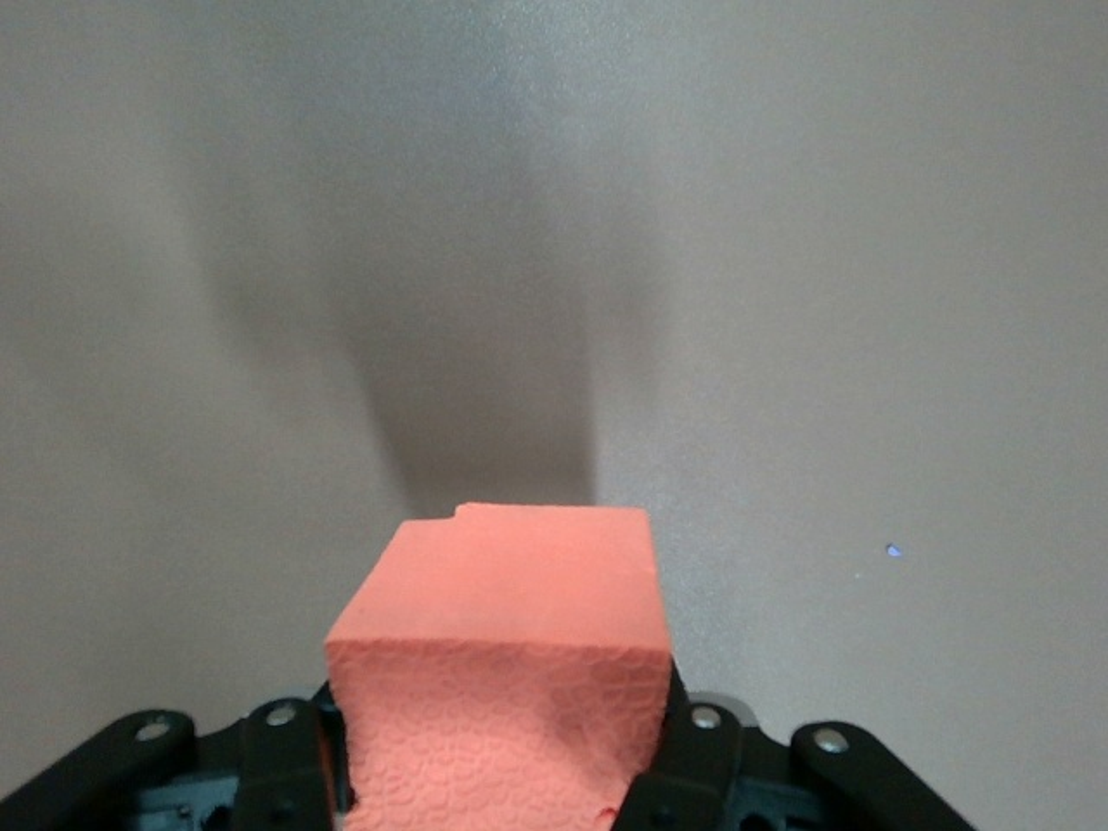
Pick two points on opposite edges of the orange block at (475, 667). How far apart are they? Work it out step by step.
Physical size ≈ 5.9 cm
Edge pixels: (329, 667), (669, 667)
Apparent size = 669 − 329 = 340 px
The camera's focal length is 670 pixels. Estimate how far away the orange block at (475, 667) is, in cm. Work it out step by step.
Depth = focal length × physical size / apparent size = 670 × 5.9 / 340 = 11.6 cm
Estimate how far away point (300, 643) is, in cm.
24.5
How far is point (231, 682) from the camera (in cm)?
24.9
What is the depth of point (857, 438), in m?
0.228
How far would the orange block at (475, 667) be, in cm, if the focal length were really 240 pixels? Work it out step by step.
Depth = focal length × physical size / apparent size = 240 × 5.9 / 340 = 4.2 cm
